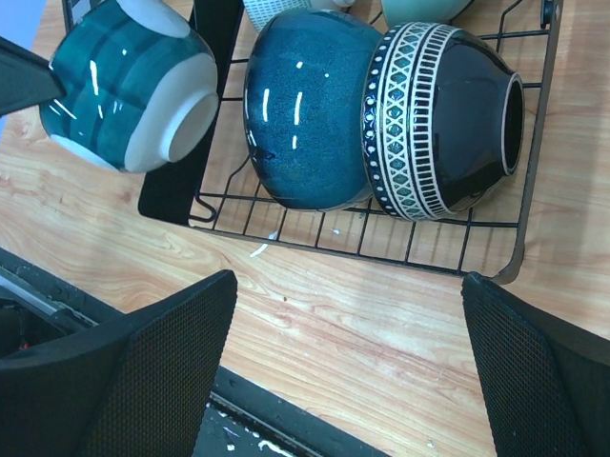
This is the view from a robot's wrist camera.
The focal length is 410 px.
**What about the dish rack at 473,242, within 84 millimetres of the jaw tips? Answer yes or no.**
No.

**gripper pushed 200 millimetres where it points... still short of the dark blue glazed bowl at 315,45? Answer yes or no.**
No.

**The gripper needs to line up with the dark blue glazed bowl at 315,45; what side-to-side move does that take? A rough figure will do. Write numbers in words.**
Eighteen millimetres left.

